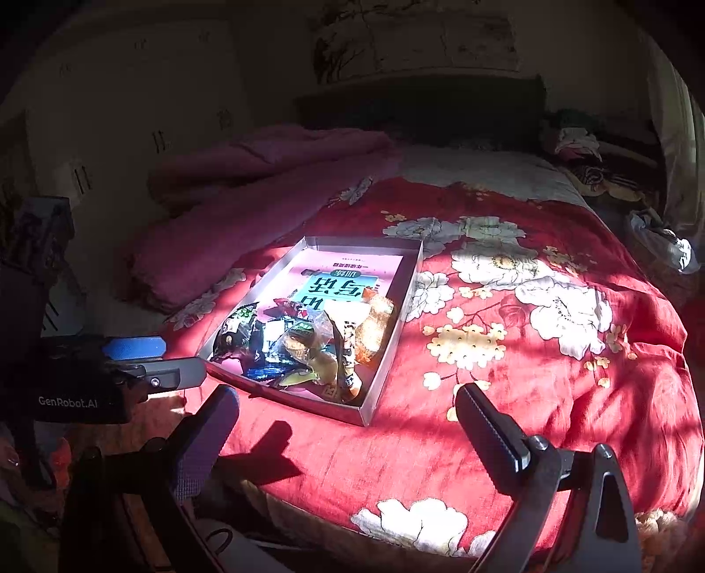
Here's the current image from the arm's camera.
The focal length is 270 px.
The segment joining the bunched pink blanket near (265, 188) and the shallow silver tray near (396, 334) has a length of 23.9 inches.
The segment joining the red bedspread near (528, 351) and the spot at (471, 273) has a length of 6.3 inches.
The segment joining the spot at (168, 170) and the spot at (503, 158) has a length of 62.5 inches.
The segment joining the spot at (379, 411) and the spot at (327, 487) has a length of 3.5 inches.
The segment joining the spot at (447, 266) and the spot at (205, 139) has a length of 106.5 inches.
